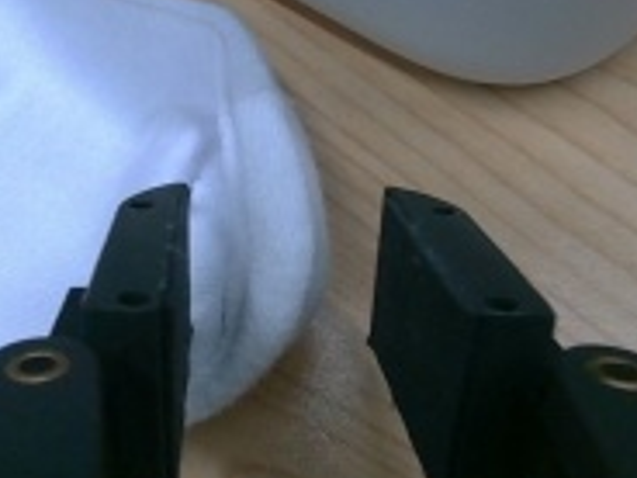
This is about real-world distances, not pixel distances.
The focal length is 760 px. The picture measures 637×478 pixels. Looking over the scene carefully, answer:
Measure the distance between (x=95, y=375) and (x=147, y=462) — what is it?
1.3 cm

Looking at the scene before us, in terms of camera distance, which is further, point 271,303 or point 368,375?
point 368,375

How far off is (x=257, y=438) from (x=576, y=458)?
5.8cm

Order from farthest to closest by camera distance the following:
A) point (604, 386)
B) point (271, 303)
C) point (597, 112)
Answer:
point (597, 112), point (271, 303), point (604, 386)

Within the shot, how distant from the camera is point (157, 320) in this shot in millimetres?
70

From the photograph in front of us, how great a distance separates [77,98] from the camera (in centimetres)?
12.2

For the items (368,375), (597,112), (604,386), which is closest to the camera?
(604,386)

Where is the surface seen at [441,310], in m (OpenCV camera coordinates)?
(0.012, 0.007, 0.080)

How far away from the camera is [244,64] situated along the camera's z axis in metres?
0.12

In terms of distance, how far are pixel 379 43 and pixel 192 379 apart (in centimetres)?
7.7

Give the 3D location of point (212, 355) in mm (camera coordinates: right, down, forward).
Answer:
(-14, 15, 96)

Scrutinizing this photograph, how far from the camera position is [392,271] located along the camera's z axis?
94 millimetres

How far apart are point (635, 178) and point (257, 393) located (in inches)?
2.94

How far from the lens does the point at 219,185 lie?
106 millimetres

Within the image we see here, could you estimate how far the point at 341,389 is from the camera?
0.384 feet

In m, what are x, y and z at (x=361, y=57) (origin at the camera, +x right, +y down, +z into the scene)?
(0.008, -0.036, 0.149)

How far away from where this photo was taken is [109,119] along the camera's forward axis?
4.69 inches

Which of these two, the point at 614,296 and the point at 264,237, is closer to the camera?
the point at 264,237

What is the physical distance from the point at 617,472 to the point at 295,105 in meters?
0.10

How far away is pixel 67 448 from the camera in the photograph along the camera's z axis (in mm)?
56

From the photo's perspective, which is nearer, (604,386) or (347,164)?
(604,386)

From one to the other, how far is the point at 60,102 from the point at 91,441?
8.0 cm

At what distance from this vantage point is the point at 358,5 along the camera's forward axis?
0.447ft
